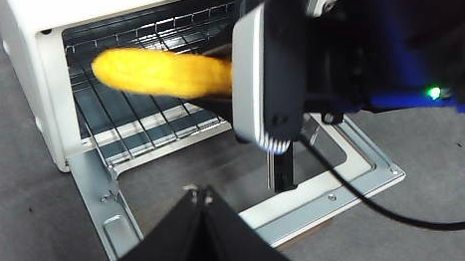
The fingertips would draw level with the glossy yellow corn @ (141,71) after a forward move of 13.0 centimeters.
Seen from the wrist camera, the glossy yellow corn @ (141,71) is offset from the fingertips by 3.3 centimeters to the left.
In tool coordinates, the vertical delta from the gripper's pointing axis to the glossy yellow corn @ (141,71) is 0.5 centimeters up.
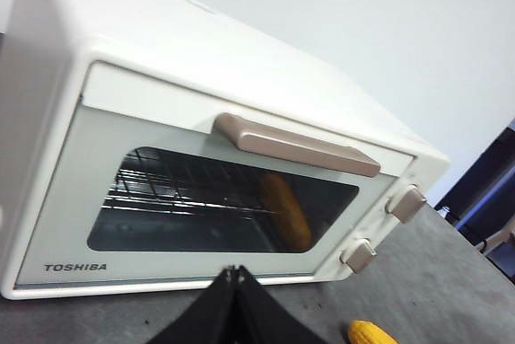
The fingertips would draw level with the glossy yellow corn @ (370,340) after a forward move of 24.0 centimeters.
Seen from the wrist camera, the handle @ (252,137) is offset from the fingertips by 0.9 centimeters to the right.
In tool coordinates, the vertical delta from the gripper's pointing axis to the glossy yellow corn @ (370,340) is 21.6 centimeters down.
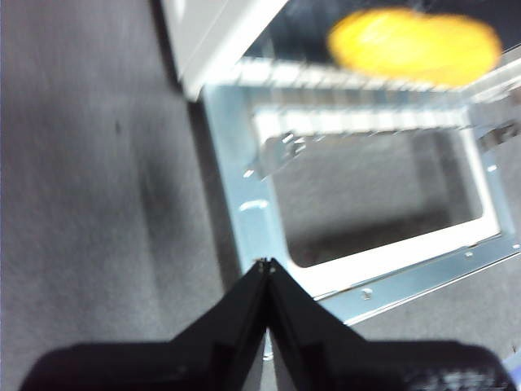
The fingertips would draw level with the glossy yellow corn @ (445,49) after a forward move of 15.2 centimeters.
Seen from the wrist camera, the glossy yellow corn @ (445,49) is offset from the fingertips by 11.4 centimeters to the right.
In tool coordinates, the vertical delta from the gripper's pointing axis to the glossy yellow corn @ (445,49) is 7.6 centimeters up.
